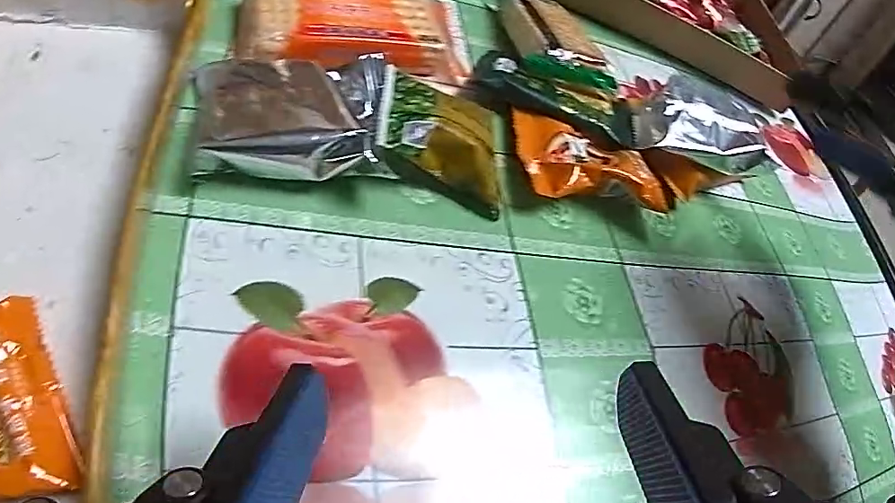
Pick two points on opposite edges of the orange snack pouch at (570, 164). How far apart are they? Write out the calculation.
True size ~ 7.8 cm
Edges: (516, 148), (665, 194)
Size in the image = sqrt((665 - 516)**2 + (194 - 148)**2) = 156 px
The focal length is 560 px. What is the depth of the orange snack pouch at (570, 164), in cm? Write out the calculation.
Distance from the camera = focal length * true size / size in the image = 560 * 7.8 / 156 = 28.0 cm
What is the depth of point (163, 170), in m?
0.196
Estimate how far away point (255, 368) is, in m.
0.168
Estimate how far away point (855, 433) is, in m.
0.252
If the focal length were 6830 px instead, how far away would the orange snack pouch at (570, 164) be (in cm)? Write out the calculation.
Distance from the camera = focal length * true size / size in the image = 6830 * 7.8 / 156 = 341.5 cm
